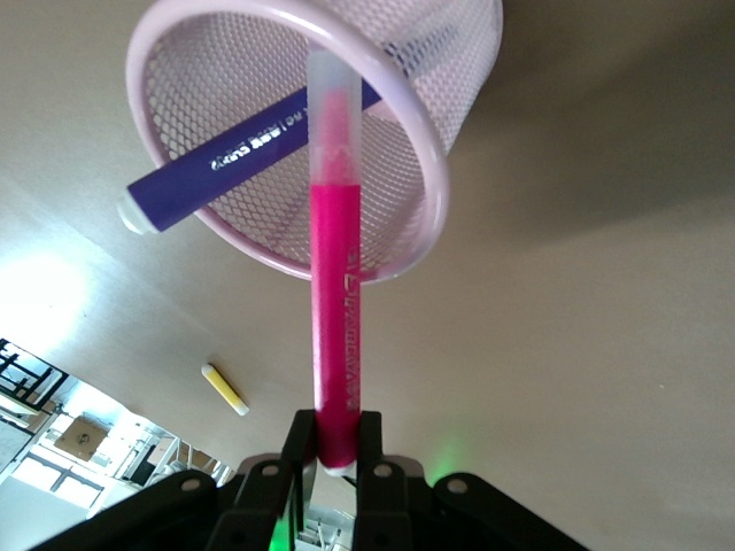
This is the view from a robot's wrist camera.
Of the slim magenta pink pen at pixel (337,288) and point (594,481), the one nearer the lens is the slim magenta pink pen at pixel (337,288).
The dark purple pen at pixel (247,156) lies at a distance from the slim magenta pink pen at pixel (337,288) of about 4.6 cm.
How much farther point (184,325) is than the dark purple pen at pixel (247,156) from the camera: 39.4 cm.
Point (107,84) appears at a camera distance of 25.7 cm.
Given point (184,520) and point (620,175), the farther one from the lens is point (620,175).
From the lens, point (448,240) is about 24.7 cm away.
